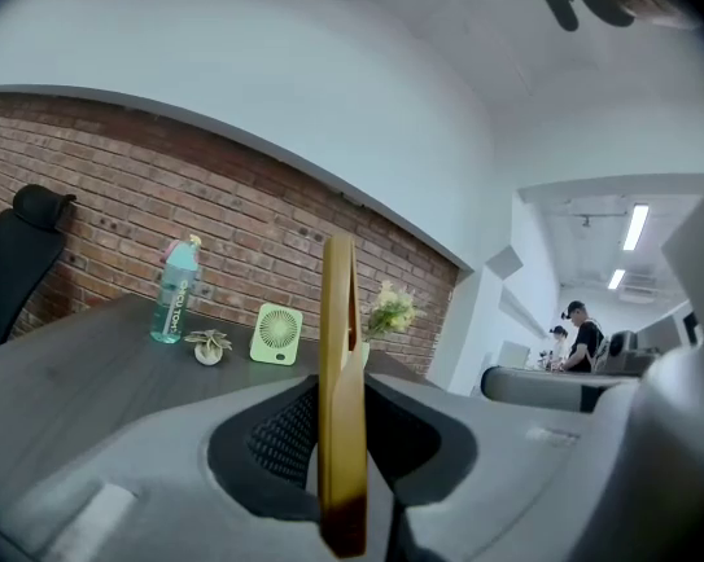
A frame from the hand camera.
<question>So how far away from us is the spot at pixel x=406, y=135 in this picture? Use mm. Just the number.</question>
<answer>856</answer>
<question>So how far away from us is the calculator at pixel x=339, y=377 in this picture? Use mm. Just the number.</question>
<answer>86</answer>
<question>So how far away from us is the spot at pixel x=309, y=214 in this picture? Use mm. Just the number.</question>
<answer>794</answer>
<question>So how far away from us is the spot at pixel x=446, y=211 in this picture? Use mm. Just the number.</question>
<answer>1041</answer>
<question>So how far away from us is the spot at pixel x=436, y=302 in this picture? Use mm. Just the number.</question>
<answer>1264</answer>
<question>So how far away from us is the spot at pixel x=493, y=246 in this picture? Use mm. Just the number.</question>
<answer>1168</answer>
